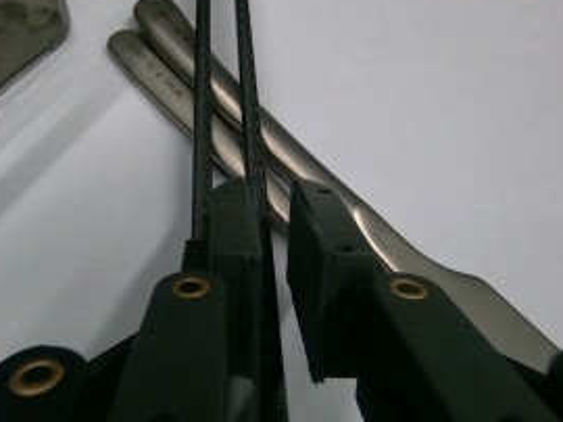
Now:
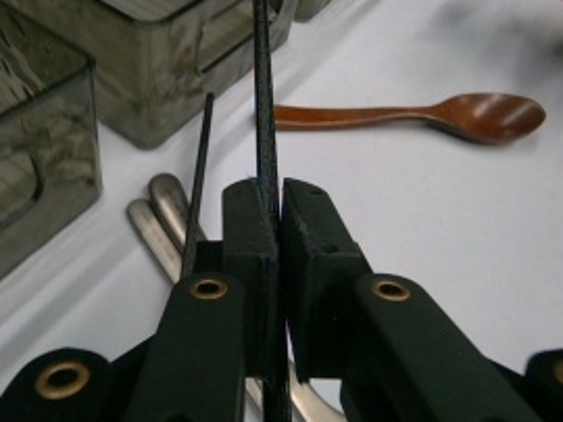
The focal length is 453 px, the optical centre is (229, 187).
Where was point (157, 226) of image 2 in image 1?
[153, 59]
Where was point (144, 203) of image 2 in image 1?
[132, 35]
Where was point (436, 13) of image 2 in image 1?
out of view
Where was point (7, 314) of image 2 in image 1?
out of view
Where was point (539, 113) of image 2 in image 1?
out of view
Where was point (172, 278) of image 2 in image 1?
[183, 120]
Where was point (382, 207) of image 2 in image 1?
[453, 20]
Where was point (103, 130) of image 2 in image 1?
out of view
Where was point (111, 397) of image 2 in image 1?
on the gripper
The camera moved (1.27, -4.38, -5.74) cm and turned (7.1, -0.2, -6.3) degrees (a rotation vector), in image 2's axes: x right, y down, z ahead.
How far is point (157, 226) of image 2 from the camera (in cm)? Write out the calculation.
In image 1: (153, 59)
Lens distortion: small
With the camera's turn undone = (153, 59) rotated by (-7.1, 0.2, 6.3) degrees = (168, 111)
Disparity in y = 111 - 226 = -115 px
Pixels from centre = 111 - 187 = -76 px
Depth = (focal length * move down - pixels from centre * move ahead) / disparity = (453 * (-4.38) - (-76) * (-5.74)) / (-115) = (-1984.14 - 436.24) / (-115) = -2420.38 / (-115) = 21.0 cm
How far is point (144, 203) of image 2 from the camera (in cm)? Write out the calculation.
In image 1: (132, 35)
Lens distortion: small
With the camera's turn undone = (132, 35) rotated by (-7.1, 0.2, 6.3) degrees = (151, 86)
Disparity in y = 86 - 203 = -117 px
Pixels from centre = 86 - 187 = -101 px
Depth = (focal length * move down - pixels from centre * move ahead) / disparity = (453 * (-4.38) - (-101) * (-5.74)) / (-117) = (-1984.14 - 579.74) / (-117) = -2563.88 / (-117) = 21.9 cm
